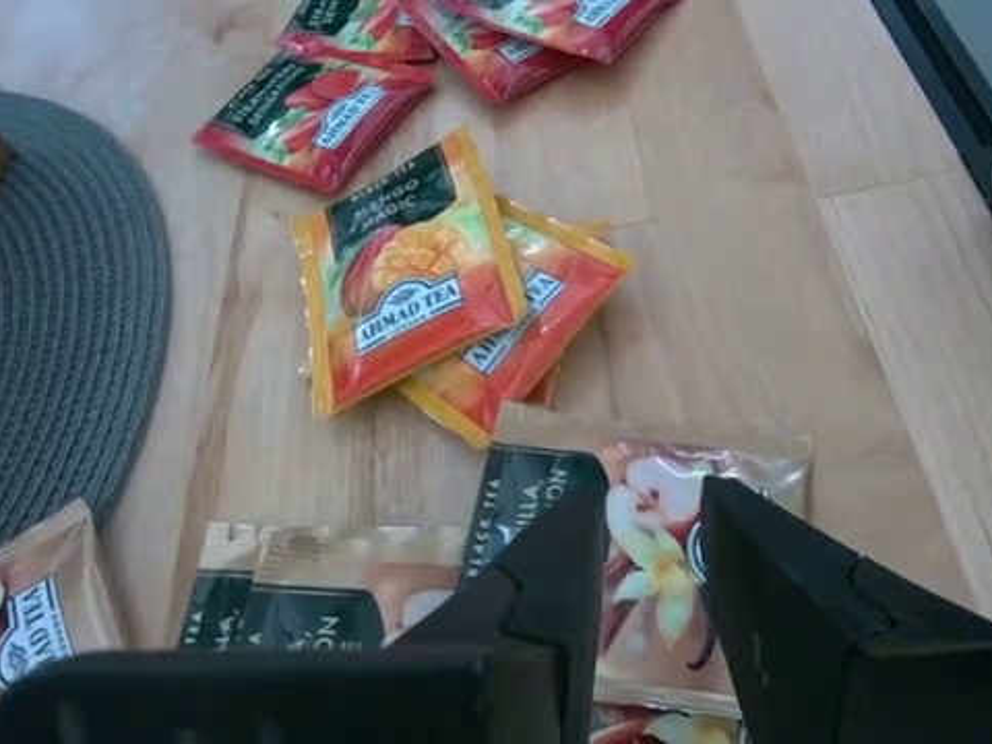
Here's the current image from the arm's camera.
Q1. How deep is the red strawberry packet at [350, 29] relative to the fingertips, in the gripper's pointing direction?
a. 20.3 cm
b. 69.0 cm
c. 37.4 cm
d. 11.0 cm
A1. a.

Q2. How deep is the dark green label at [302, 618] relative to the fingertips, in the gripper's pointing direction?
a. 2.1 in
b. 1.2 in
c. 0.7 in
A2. b.

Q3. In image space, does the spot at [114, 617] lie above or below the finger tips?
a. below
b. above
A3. a.

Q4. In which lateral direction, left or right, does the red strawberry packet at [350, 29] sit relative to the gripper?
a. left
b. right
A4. a.

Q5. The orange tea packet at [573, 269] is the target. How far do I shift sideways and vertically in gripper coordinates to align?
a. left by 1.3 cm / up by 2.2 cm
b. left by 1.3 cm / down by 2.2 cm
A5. a.

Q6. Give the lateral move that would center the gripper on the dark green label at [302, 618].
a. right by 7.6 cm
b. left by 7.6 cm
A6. b.

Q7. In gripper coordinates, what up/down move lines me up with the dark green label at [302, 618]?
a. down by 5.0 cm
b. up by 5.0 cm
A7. a.

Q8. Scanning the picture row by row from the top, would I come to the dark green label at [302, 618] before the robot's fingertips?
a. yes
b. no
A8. b.

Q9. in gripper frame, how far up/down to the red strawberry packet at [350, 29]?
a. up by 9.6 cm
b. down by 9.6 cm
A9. a.

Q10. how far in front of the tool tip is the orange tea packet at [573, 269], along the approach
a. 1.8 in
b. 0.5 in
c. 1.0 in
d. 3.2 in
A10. d.

